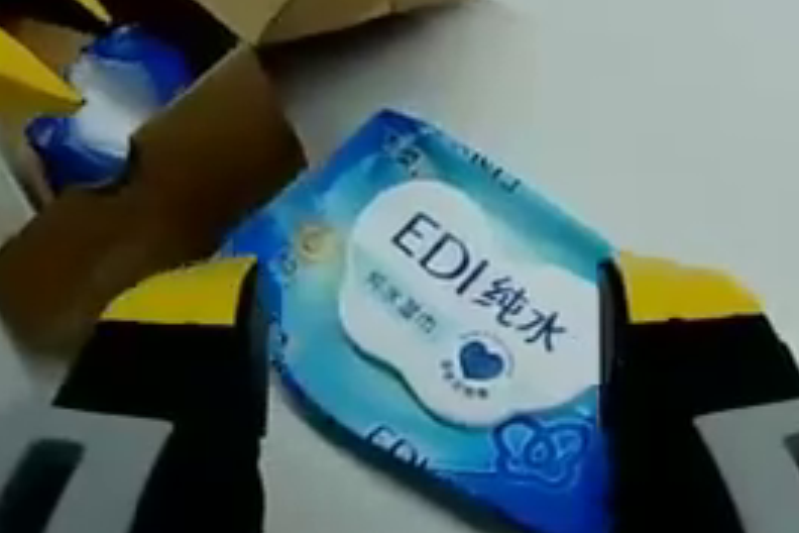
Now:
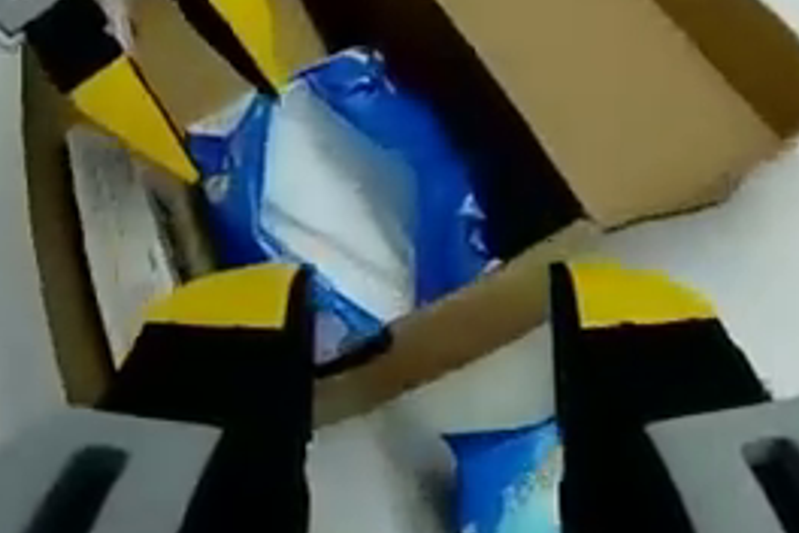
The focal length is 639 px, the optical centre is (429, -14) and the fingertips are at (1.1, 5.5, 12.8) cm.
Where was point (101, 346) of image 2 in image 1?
out of view
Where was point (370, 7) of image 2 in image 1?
[133, 3]
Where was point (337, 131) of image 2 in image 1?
[121, 82]
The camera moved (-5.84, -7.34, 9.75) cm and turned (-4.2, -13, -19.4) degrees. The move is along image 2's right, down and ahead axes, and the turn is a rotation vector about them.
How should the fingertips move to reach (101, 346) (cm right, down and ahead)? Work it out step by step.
In image 1: out of view, so can't triangulate
Depth ≈ 15.4 cm
Right of the camera ≈ -10.1 cm
Down from the camera ≈ 11.1 cm
From the fingertips = (right, down, depth) − fingertips = (-10.1, 11.1, 15.4) − (1.1, 5.5, 12.8) = (-11.2, 5.6, 2.6) cm
Between the fingers? no
